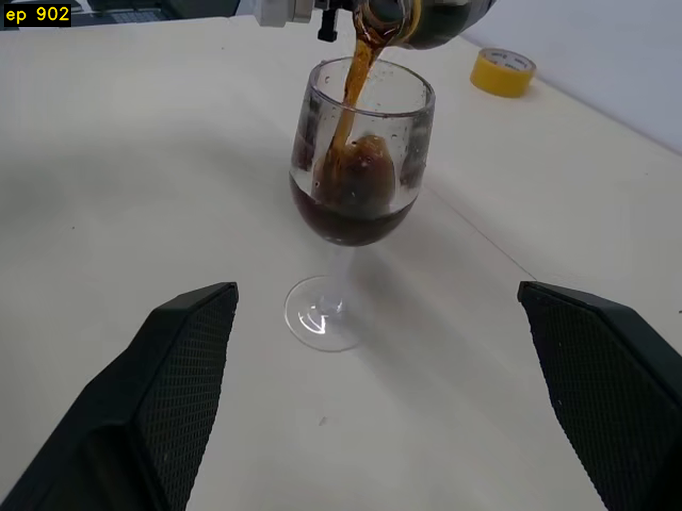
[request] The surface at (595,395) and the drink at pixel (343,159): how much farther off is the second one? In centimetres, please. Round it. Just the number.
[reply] 12
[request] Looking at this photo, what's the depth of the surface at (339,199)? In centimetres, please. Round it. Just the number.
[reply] 20
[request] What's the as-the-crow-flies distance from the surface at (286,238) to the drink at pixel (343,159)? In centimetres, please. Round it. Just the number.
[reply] 18
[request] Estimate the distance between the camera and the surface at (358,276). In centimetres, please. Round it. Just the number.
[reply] 35
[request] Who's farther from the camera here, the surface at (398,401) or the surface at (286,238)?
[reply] surface at (286,238)
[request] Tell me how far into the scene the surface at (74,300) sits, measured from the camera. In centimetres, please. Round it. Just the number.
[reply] 30
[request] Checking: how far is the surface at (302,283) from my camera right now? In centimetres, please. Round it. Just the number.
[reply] 34
